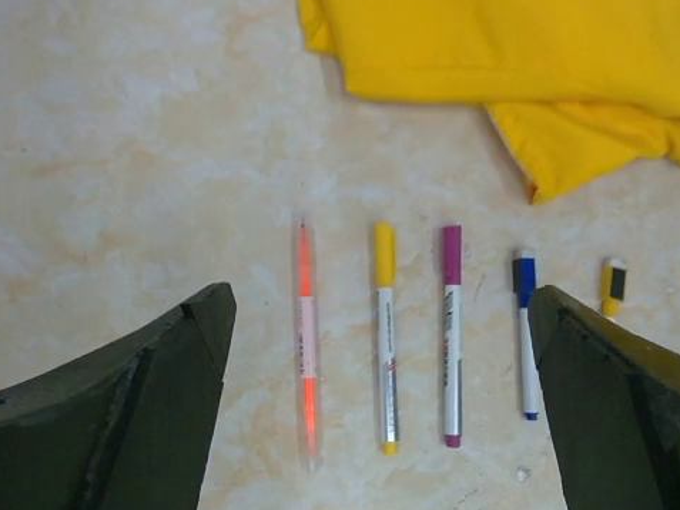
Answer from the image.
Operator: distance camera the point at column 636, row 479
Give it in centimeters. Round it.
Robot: The camera is 8 cm from the point at column 636, row 479.
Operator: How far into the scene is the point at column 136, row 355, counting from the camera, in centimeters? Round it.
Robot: The camera is 10 cm from the point at column 136, row 355.
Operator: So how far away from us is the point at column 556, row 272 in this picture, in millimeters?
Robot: 378 mm from the camera.
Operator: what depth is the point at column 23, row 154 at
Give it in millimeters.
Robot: The point at column 23, row 154 sits about 349 mm away.
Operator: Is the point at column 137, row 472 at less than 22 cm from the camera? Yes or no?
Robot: yes
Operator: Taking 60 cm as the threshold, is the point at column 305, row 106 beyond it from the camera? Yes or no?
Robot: no
